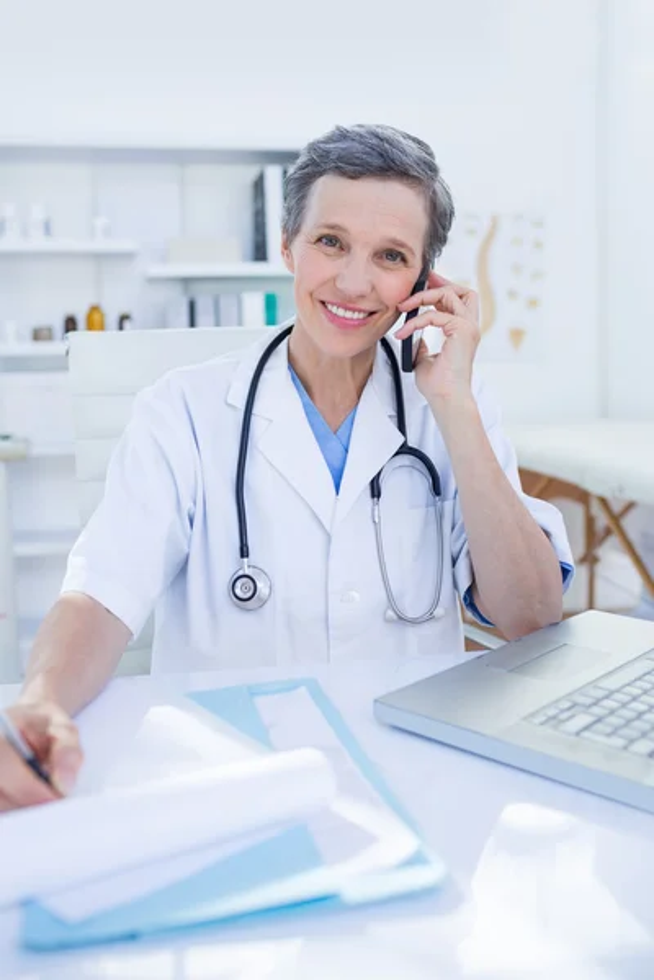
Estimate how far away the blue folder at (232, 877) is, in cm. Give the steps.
Edge pixels: (21, 930), (443, 866)
Real span ≈ 23.0 cm
Span in the image = √((443 - 21)² + (930 - 866)²) = 427 px
Focal length ≈ 920 px
Distance = focal length × real span / span in the image = 920 × 23.0 / 427 = 49.6 cm
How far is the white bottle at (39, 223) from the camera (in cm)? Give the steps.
Edge pixels: (39, 203), (39, 239)
Real span ≈ 12.2 cm
Span in the image = 239 - 203 = 36 px
Distance = focal length × real span / span in the image = 920 × 12.2 / 36 = 311.8 cm
